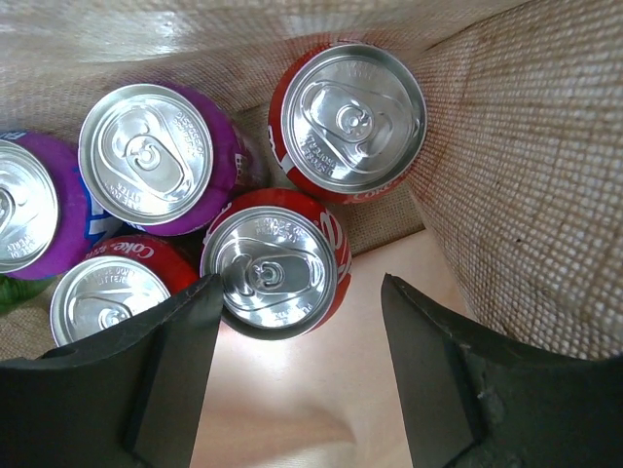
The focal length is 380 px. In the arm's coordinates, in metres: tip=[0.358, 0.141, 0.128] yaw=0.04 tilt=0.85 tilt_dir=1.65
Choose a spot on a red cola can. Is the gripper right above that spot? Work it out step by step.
Red cola can: at (274, 276)
Spot straight below the gripper: (300, 284)
Gap right in the image ≈ -0.010 m
Gap up in the image ≈ 0.004 m
Image right, in the arm's axes = (cos(yaw), sin(yaw)) = (cos(0.04), sin(0.04)) = (0.999, 0.040)
Image up, in the arm's axes = (-sin(yaw), cos(yaw)) = (-0.040, 0.999)
Move = gap right * image right + gap up * image up = -0.010 * (0.999, 0.040) + 0.004 * (-0.040, 0.999) = (-0.010, 0.004) m
Goal = tip + move = (0.358, 0.141) + (-0.010, 0.004) = (0.348, 0.145) m
Length of the move = sqrt((-0.010)^2 + 0.004^2) = 0.011 m
Lined up (within 0.02 m)? 0.011 < 0.02, so yes
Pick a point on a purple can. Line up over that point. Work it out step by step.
Purple can: at (147, 157)
Spot straight below the gripper: (300, 284)
Gap right in the image ≈ -0.059 m
Gap up in the image ≈ 0.049 m
Image right, in the arm's axes = (cos(yaw), sin(yaw)) = (cos(0.04), sin(0.04)) = (0.999, 0.040)
Image up, in the arm's axes = (-sin(yaw), cos(yaw)) = (-0.040, 0.999)
Move = gap right * image right + gap up * image up = -0.059 * (0.999, 0.040) + 0.049 * (-0.040, 0.999) = (-0.061, 0.047) m
Goal = tip + move = (0.358, 0.141) + (-0.061, 0.047) = (0.297, 0.188) m
Length of the move = sqrt((-0.061)^2 + 0.047^2) = 0.077 m
Lined up already (within 0.02 m)? 0.077 >= 0.02, so no
